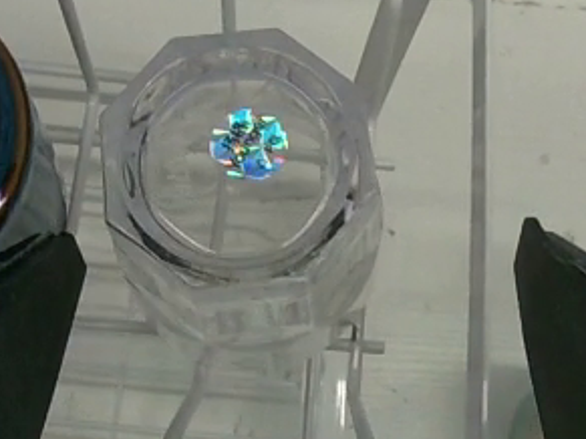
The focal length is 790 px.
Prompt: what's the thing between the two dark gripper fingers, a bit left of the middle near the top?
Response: it's a clear glass with faceted sides.

Prompt: I need to know which is nearer the camera, the spot at (196, 329) or the point located at (474, 276).
Response: the spot at (196, 329)

Prompt: When you look at this picture and think about how far things are from the camera, which would you say is nearer, the spot at (280, 152) or the spot at (57, 71)?
Response: the spot at (280, 152)

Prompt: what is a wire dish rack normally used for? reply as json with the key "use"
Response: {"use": "holding dishes and glasses while they dry or are stored"}

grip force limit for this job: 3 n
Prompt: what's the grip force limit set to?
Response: the grip force limit is 3 n.

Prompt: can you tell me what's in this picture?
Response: a clear faceted glass sits upside down on a pale wire rack, with dark gripper fingers at the edges and part of a shiny dark round item on the left.

